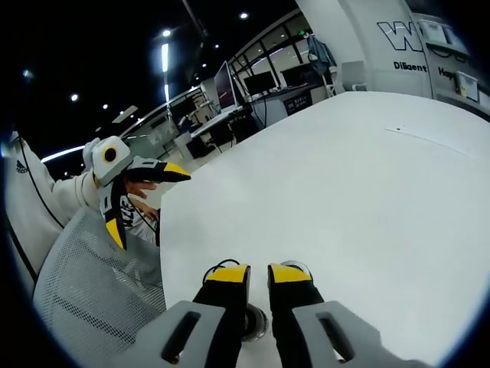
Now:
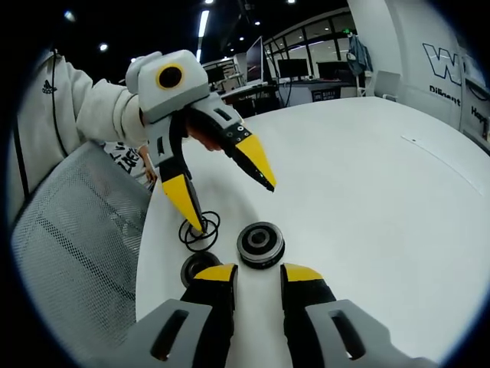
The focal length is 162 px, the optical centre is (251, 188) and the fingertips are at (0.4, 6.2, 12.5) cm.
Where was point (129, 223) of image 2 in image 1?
[140, 279]
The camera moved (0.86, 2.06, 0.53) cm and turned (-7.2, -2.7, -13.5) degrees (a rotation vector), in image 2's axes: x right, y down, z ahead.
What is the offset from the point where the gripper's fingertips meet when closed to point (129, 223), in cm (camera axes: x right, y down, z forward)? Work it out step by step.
Match in image 1: (140, 279)
Lens distortion: too large to triangulate
Depth by eye ≈ 21.6 cm
Right of the camera ≈ -21.2 cm
Down from the camera ≈ 6.0 cm
Offset = (right, down, depth) - fingertips = (-21.2, 6.0, 21.6) - (0.4, 6.2, 12.5) = (-21.6, -0.2, 9.1) cm
Between the fingers? no
